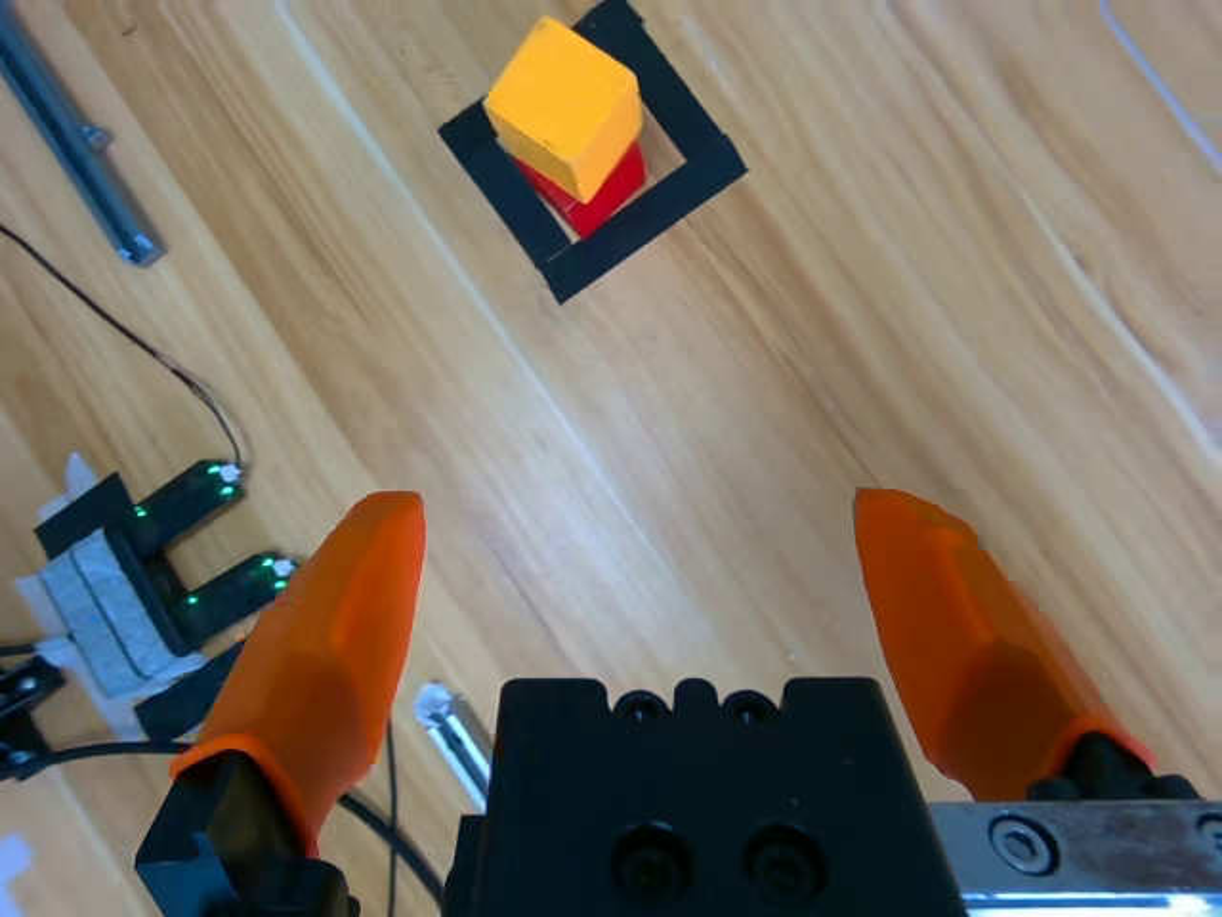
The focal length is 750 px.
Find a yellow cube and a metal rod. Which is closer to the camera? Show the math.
Yellow cube: pixel (560, 107), depth: about 25.8 cm
Metal rod: pixel (73, 146), depth: about 35.3 cm
Depths: 25.8 < 35.3
Answer: yellow cube
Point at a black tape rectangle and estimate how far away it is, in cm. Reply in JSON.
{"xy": [667, 197], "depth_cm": 33.4}
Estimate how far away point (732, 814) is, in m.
0.069
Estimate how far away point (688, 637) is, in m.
0.336
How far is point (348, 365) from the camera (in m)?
0.353
